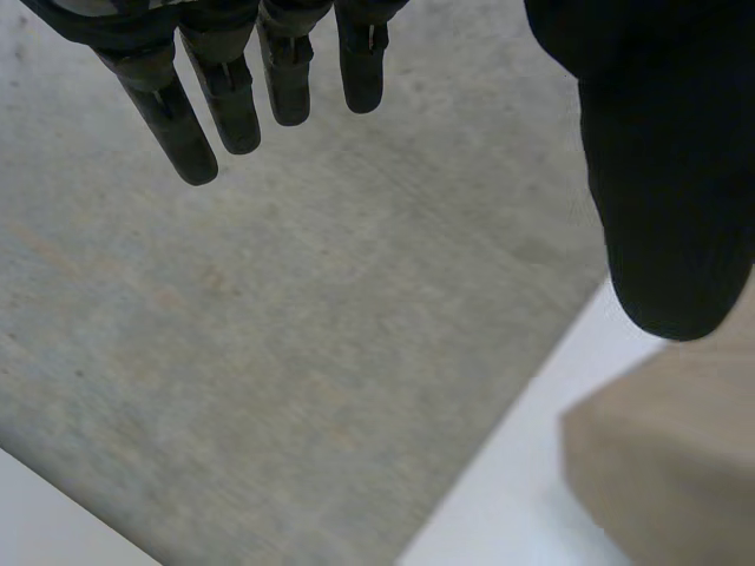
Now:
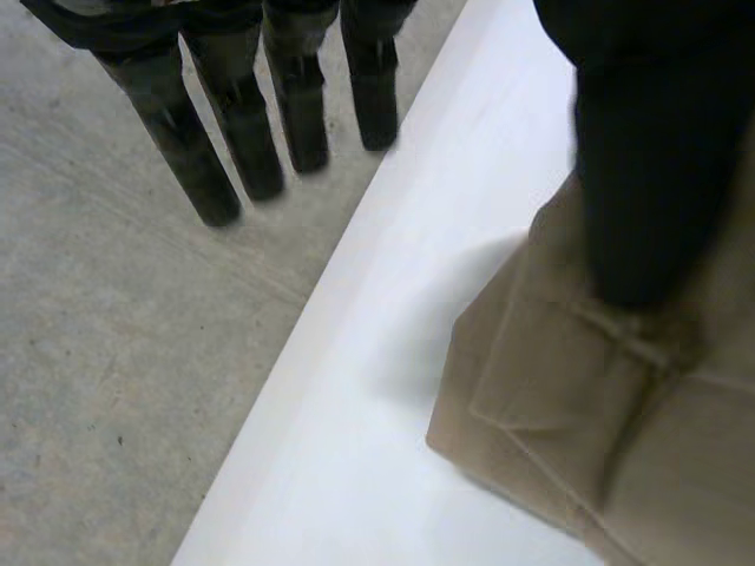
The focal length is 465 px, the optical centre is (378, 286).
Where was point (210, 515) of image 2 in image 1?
[488, 473]
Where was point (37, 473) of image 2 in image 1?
[372, 408]
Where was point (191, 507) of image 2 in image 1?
[465, 461]
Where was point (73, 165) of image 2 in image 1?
[418, 188]
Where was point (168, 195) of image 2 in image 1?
[480, 215]
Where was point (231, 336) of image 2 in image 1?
[513, 336]
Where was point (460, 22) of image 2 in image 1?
out of view
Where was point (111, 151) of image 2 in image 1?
[444, 178]
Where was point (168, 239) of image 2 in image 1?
[476, 251]
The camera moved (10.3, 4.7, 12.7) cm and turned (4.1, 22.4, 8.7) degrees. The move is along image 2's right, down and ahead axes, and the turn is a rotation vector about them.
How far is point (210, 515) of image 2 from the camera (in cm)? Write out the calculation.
In image 1: (488, 473)
Lens distortion: small
With the camera's turn undone = (488, 473) rotated by (-4.1, -22.4, -8.7) degrees = (335, 502)
Disparity in x = 335 − 210 = 125 px
Pixels from centre = 335 − 378 = -43 px
Depth = (focal length × move right − pixels from centre × move ahead) ÷ disparity = (465 × 10.3 − (-43) × 12.7) ÷ 125 = (4789.5 − (-546.1)) ÷ 125 = 5335.6 ÷ 125 = 42.7 cm
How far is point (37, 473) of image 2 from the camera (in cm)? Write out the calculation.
In image 1: (372, 408)
Lens distortion: small
With the camera's turn undone = (372, 408) rotated by (-4.1, -22.4, -8.7) degrees = (202, 470)
Disparity in x = 202 − 37 = 165 px
Pixels from centre = 202 − 378 = -176 px
Depth = (focal length × move right − pixels from centre × move ahead) ÷ disparity = (465 × 10.3 − (-176) × 12.7) ÷ 165 = (4789.5 − (-2235.2)) ÷ 165 = 7024.7 ÷ 165 = 42.6 cm
